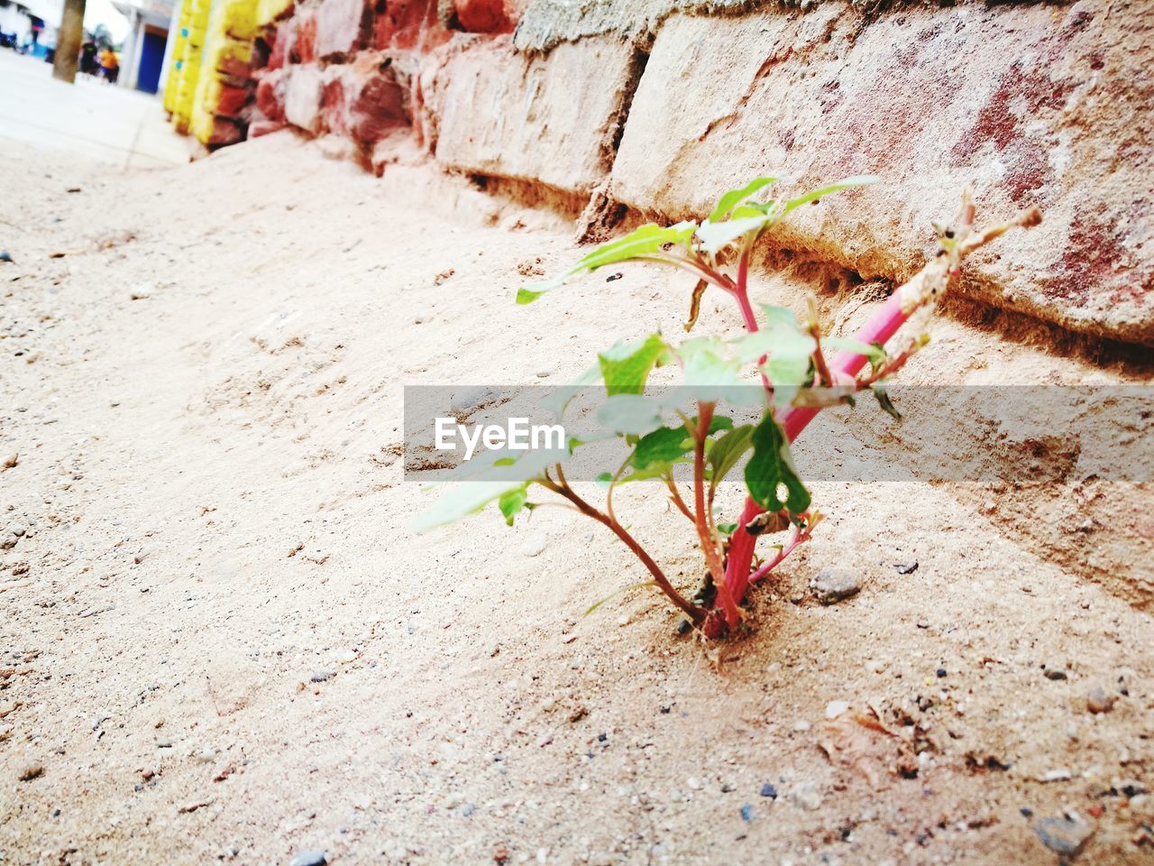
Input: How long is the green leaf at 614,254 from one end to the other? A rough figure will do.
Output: Approximately 5 cm
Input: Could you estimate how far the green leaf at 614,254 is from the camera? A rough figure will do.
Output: Approximately 24 cm
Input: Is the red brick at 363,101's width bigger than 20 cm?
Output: No
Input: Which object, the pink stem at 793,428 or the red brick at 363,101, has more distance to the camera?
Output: The red brick
